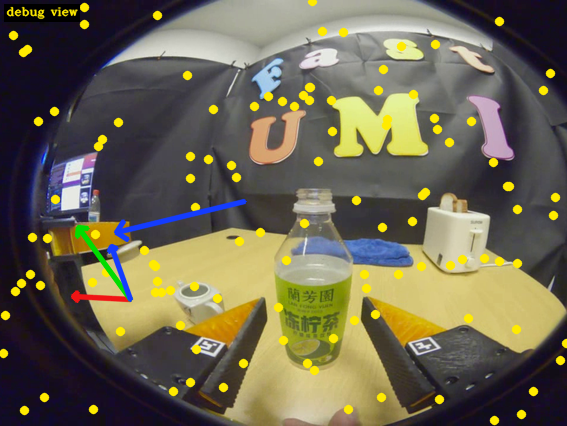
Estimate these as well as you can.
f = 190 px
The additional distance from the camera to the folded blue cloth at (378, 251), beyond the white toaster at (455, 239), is one hundred eighty-six millimetres.
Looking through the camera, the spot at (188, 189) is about one thousand twenty-seven millimetres away.
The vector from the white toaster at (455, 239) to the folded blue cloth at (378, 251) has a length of two hundred twenty-five millimetres.
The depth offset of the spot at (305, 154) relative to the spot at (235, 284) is four hundred two millimetres.
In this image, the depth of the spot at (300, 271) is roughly one hundred twenty-one millimetres.
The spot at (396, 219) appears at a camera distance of five hundred sixty-four millimetres.
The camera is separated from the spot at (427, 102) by four hundred thirty-nine millimetres.
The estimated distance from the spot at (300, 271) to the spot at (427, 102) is eight hundred two millimetres.
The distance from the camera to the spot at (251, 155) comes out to nine hundred forty-three millimetres.
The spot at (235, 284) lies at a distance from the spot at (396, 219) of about five hundred forty-seven millimetres.
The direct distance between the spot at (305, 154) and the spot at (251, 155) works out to three hundred twenty-one millimetres.
